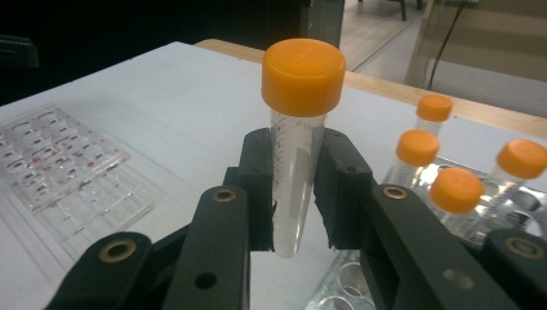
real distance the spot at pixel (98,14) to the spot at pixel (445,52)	1463 mm
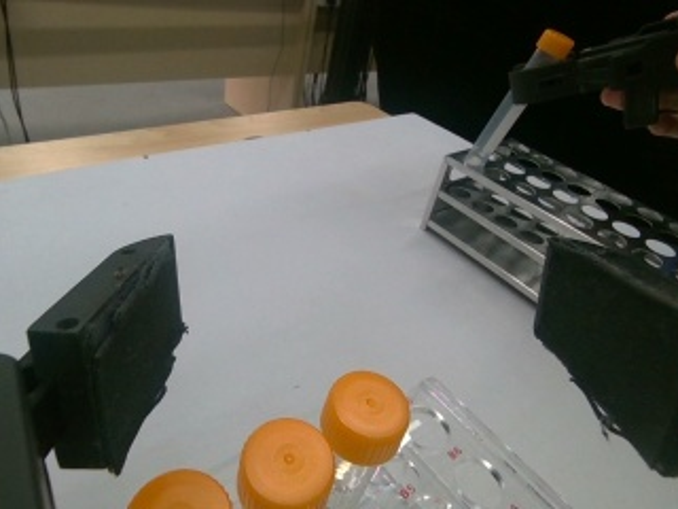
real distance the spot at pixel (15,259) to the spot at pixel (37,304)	48 mm
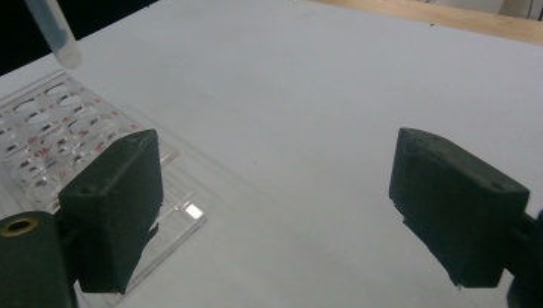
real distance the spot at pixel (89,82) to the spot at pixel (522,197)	417 mm
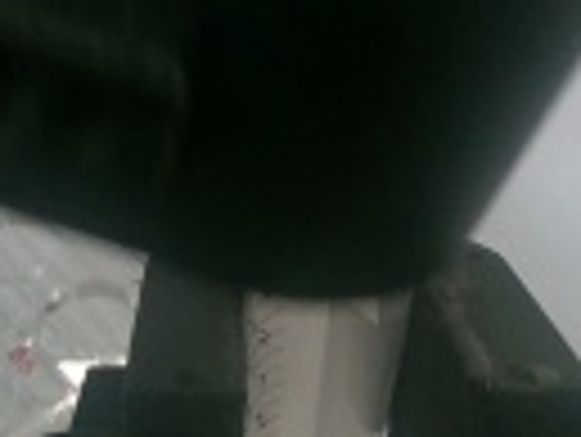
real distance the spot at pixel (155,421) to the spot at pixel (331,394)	21 mm
